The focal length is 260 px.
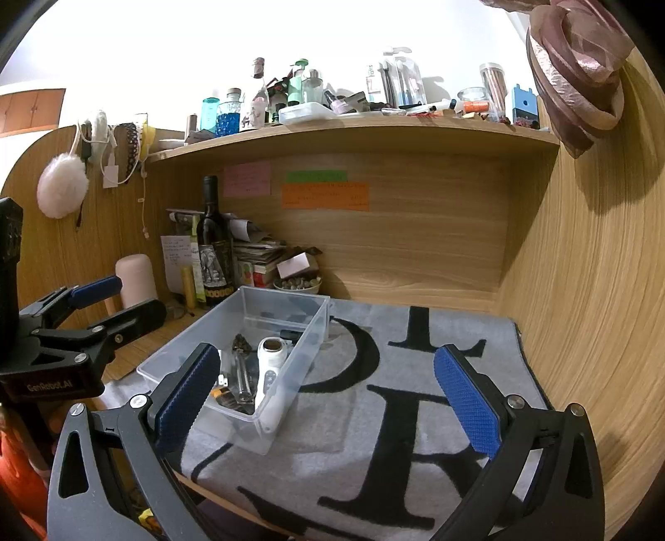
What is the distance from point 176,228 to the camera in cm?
57.6

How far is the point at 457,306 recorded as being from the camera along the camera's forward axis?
0.541 meters

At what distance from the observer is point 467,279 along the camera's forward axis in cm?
51.8

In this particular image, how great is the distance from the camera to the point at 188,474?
0.169m

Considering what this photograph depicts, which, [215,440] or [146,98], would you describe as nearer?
[215,440]

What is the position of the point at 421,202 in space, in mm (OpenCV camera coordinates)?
(203, -155, 505)

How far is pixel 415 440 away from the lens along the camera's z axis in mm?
223

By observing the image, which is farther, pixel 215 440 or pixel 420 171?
pixel 420 171

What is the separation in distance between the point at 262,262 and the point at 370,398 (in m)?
0.357

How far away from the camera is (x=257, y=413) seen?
19.0 cm

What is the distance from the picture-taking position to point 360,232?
56.7 cm

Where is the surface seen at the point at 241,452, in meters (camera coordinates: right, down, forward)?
(-0.087, 0.184, 0.209)

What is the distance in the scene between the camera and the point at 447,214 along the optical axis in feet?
1.620

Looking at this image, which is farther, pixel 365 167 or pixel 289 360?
pixel 365 167

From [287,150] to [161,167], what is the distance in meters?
0.320

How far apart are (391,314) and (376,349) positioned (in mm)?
122

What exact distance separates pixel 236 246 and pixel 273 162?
0.734ft
